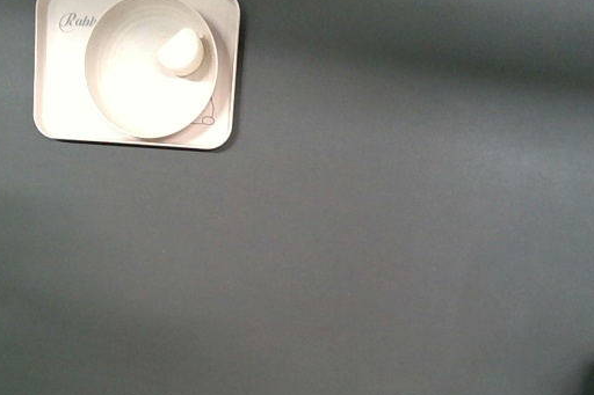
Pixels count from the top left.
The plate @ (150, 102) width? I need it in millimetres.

200 mm.

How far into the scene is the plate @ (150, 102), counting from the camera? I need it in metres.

0.653 m.

